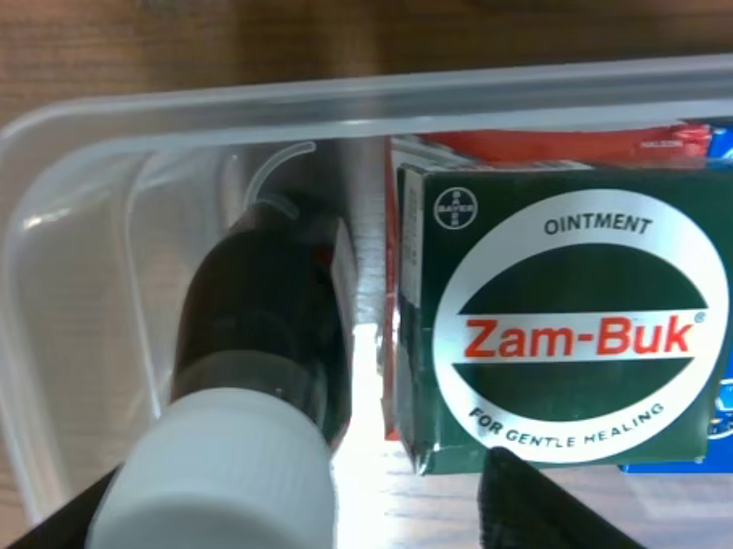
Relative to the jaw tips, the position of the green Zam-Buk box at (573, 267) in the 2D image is higher.
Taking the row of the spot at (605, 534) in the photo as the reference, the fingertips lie above it.
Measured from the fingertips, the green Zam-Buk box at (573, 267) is 6.3 cm away.
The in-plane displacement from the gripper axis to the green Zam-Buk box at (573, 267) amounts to 5.0 cm right and 3.3 cm up.
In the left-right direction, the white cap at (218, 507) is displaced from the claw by 0.9 cm left.
